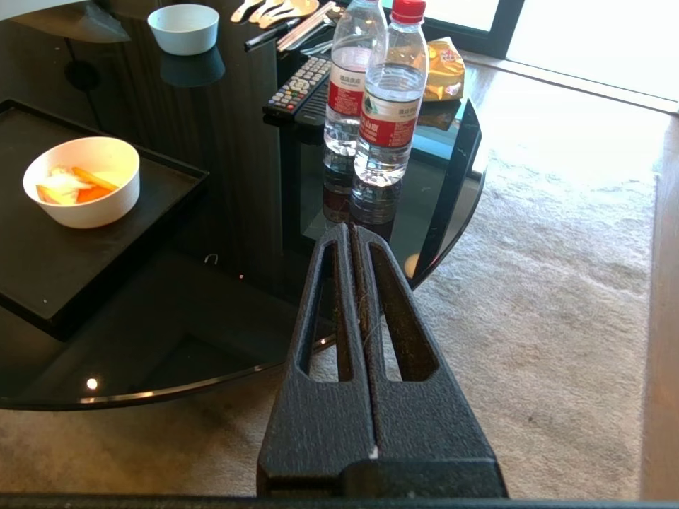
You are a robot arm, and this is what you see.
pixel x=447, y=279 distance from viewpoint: 109 cm.
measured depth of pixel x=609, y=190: 134 cm.
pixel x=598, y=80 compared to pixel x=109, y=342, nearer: Pixel x=109, y=342.
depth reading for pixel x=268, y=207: 53 cm.
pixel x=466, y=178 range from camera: 58 cm.
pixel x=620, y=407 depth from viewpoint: 90 cm.
